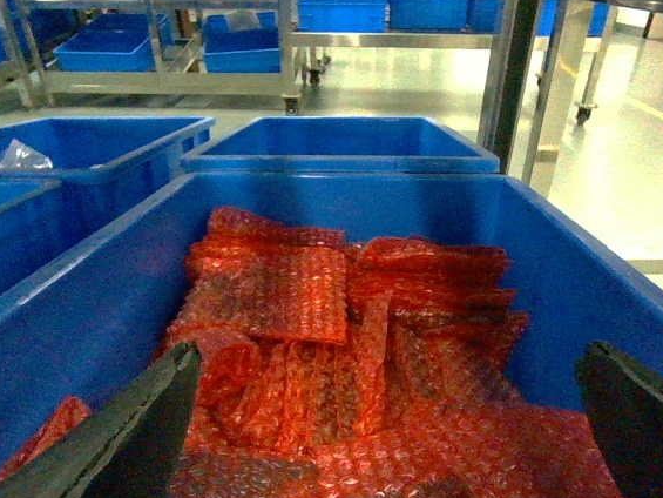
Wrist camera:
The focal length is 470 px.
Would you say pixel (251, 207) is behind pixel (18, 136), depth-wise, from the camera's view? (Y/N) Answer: N.
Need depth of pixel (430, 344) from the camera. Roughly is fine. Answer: Approximately 0.39m.
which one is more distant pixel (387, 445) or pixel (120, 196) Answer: Pixel (120, 196).
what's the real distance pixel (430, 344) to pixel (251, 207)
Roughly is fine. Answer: Approximately 0.24m.
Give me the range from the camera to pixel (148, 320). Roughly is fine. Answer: Approximately 0.37m.
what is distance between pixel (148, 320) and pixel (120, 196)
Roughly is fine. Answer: Approximately 0.26m.
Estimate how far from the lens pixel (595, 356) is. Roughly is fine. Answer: Approximately 0.09m.
